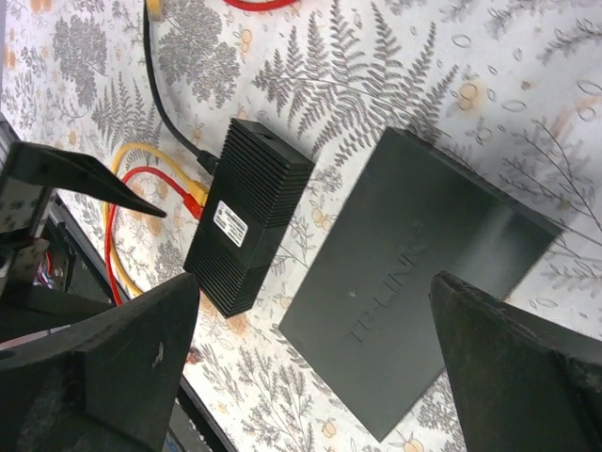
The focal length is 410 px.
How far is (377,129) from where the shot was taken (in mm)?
249

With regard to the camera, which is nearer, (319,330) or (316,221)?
(319,330)

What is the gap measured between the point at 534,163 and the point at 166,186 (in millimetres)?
328

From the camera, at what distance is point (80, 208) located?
550 mm

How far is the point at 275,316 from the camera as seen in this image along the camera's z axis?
326 mm

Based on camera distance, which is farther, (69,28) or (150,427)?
(69,28)

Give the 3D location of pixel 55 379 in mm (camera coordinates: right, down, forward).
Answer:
(-42, 26, 70)

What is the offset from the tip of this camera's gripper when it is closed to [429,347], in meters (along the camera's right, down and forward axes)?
(0.064, 0.044, 0.064)

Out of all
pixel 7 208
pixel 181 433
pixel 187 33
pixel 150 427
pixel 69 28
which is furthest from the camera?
pixel 69 28

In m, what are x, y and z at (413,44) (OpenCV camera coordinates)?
(0.064, -0.102, 0.228)

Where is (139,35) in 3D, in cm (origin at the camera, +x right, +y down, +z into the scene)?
(-16.1, -19.0, 41.2)

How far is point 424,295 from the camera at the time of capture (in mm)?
212

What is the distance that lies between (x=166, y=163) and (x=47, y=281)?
0.394 metres

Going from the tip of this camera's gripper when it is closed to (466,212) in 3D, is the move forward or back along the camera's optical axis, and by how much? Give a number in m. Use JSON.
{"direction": "forward", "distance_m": 0.045}

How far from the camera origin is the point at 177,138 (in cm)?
36.7

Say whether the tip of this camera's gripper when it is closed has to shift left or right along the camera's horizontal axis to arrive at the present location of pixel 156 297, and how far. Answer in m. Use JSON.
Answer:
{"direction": "left", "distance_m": 0.046}

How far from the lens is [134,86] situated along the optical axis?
16.91 inches

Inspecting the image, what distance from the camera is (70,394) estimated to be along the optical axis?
0.074 m

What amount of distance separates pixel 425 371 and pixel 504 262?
0.245 feet

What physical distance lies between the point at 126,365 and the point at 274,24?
26.8 cm

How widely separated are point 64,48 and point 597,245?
0.611 m

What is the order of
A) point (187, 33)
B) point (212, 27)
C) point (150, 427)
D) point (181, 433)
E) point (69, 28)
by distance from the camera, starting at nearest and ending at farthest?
1. point (150, 427)
2. point (212, 27)
3. point (187, 33)
4. point (181, 433)
5. point (69, 28)

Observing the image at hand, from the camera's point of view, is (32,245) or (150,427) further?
(32,245)

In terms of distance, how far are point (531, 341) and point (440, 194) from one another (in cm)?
12.9

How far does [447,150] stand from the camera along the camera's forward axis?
222mm

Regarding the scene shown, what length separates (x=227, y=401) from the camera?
0.381 meters

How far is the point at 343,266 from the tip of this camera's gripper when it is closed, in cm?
9.8
